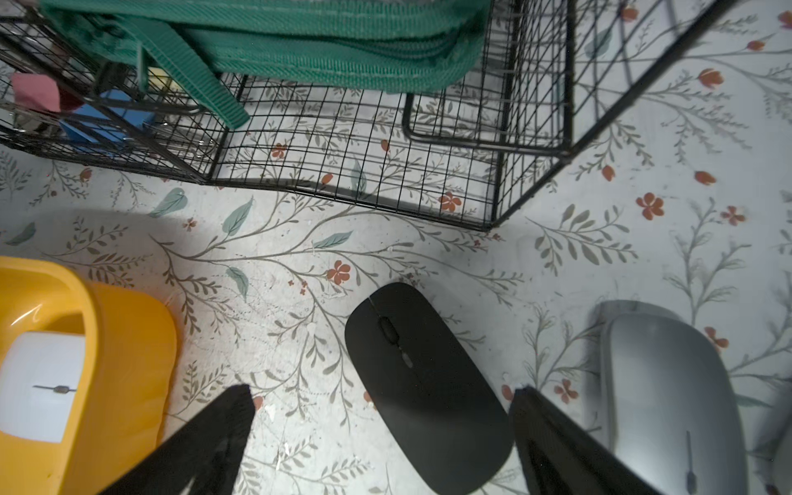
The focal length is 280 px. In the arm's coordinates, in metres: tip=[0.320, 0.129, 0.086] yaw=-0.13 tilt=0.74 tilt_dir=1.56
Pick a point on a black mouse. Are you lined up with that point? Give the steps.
Black mouse: at (433, 396)
Where the gripper would land, going straight down: (397, 371)
Gap right in the image: about 0.020 m
Gap up in the image: about -0.012 m
Image right, in the arm's axes = (cos(yaw), sin(yaw)) = (cos(-0.13), sin(-0.13)) = (0.992, -0.130)
Image up, in the arm's axes = (-sin(yaw), cos(yaw)) = (0.130, 0.992)
Move = gap right * image right + gap up * image up = 0.020 * (0.992, -0.130) + (-0.012) * (0.130, 0.992) = (0.018, -0.015) m
Target = tip + move = (0.320, 0.129) + (0.018, -0.015) = (0.338, 0.114) m
Distance to move = sqrt(0.018^2 + (-0.015)^2) = 0.023 m
Lined up (within 0.02 m)? 0.023 >= 0.02, so no
